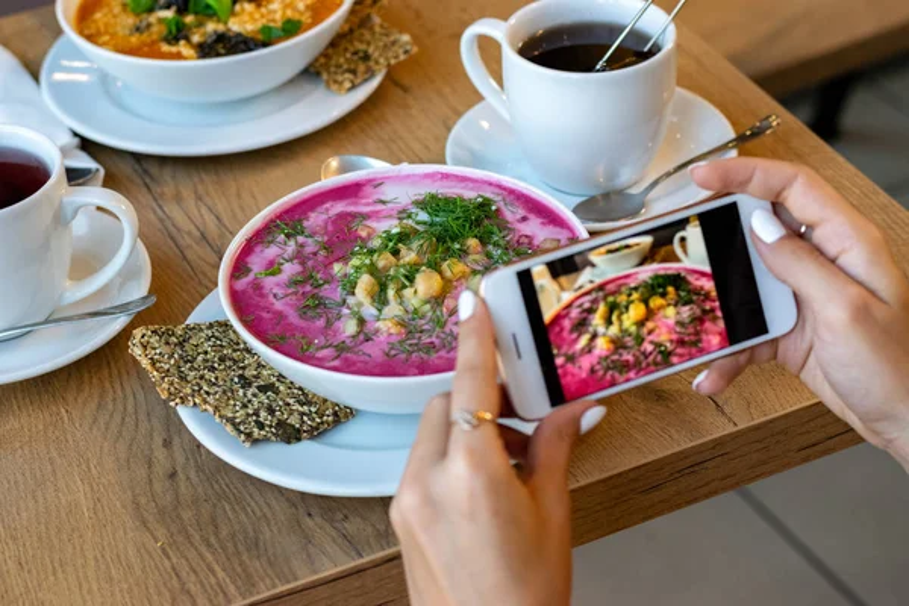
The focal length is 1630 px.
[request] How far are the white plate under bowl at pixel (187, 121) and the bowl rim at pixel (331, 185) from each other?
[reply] I get 20.5 cm.
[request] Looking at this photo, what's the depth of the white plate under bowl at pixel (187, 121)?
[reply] Somewhere near 104.2 cm.
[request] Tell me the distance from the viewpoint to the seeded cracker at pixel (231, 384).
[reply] That's 81.5 cm.
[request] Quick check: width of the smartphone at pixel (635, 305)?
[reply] Looks like 6.9 cm.
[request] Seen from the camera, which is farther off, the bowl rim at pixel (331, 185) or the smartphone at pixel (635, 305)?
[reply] The bowl rim sits farther back.
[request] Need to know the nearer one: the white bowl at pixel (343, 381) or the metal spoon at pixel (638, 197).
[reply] The white bowl.
